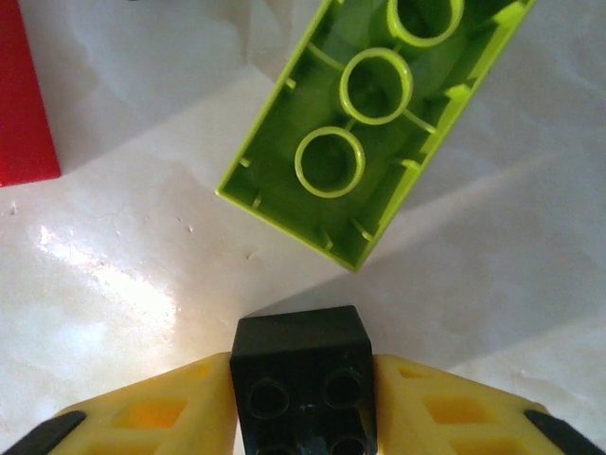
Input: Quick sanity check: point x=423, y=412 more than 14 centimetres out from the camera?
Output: no
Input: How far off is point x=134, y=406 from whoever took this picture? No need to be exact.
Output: around 7 centimetres
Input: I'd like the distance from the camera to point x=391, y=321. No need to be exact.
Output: around 10 centimetres
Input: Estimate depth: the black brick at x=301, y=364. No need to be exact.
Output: around 8 centimetres
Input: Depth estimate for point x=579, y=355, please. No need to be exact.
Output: around 11 centimetres
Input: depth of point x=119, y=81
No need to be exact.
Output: around 8 centimetres
